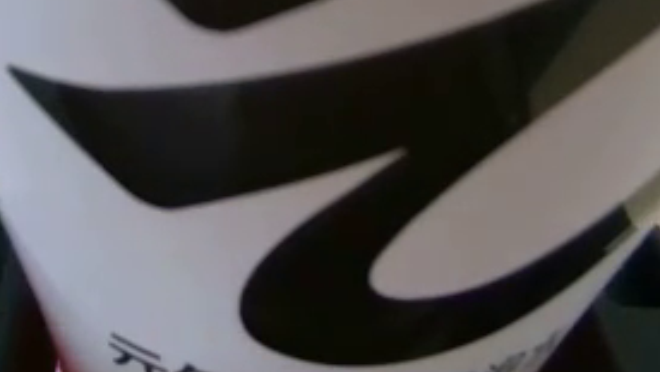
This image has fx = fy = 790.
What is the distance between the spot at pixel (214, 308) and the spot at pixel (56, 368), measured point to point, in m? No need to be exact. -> 0.04 metres
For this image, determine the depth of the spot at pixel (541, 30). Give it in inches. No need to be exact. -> 2 inches
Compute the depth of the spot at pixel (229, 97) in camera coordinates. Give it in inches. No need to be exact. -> 2 inches
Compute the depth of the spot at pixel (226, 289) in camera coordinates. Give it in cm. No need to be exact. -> 6 centimetres
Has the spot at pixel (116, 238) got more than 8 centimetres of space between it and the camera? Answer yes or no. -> No
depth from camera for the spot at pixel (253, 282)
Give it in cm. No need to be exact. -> 6 centimetres
